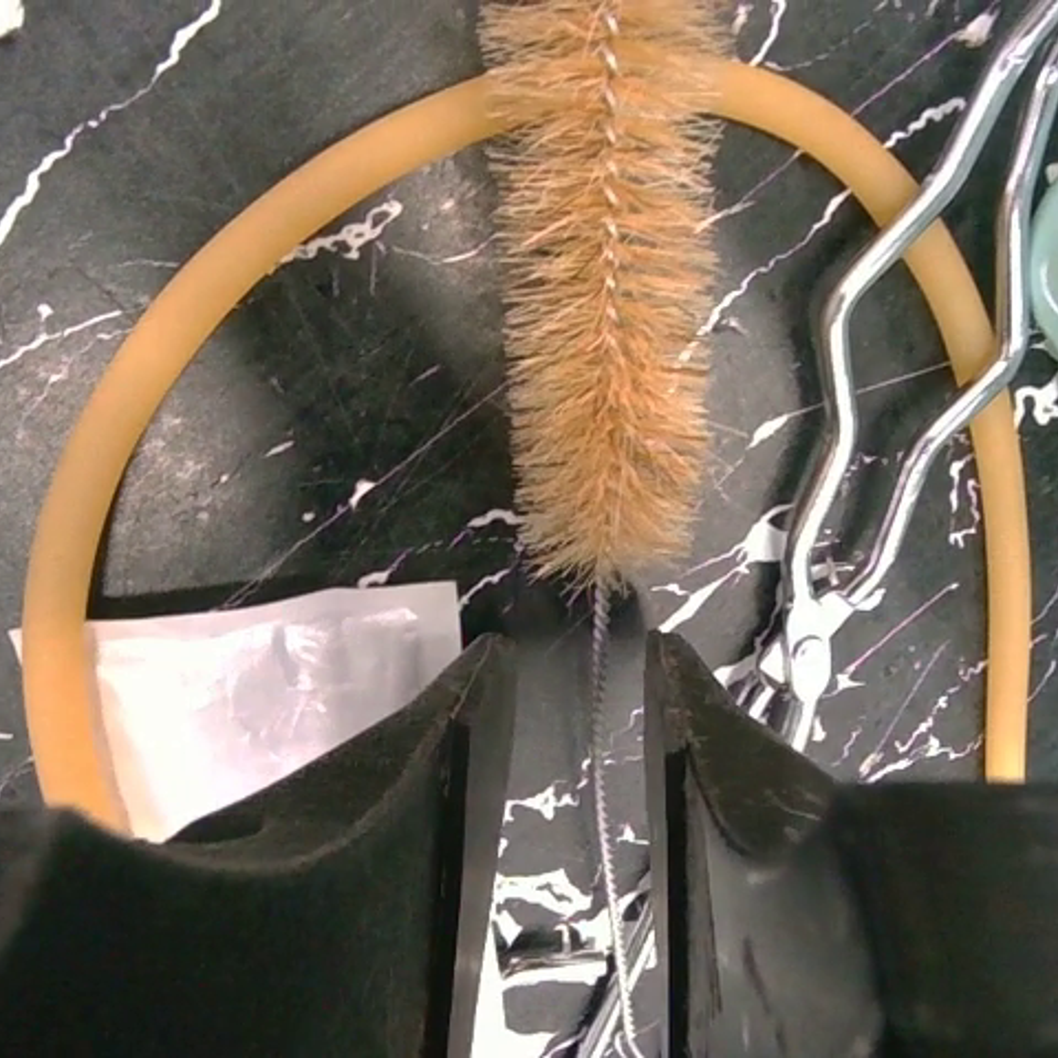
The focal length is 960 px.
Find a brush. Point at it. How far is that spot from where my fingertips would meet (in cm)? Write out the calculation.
Where the fingertips would meet: at (572, 652), depth ≈ 14.9 cm
Brush: at (598, 60), depth ≈ 12.1 cm
Ahead = object depth − fingertip depth = 12.1 − 14.9 = -2.8 cm
Right of the fingertips ≈ 0.5 cm
Down from the fingertips ≈ -7.8 cm
Distance = √(ahead² + right² + down²) = √((-2.8)² + 0.5² + (-7.8)²) = 8.3 cm
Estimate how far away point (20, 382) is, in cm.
11.9
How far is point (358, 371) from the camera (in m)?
0.131
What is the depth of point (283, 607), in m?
0.131
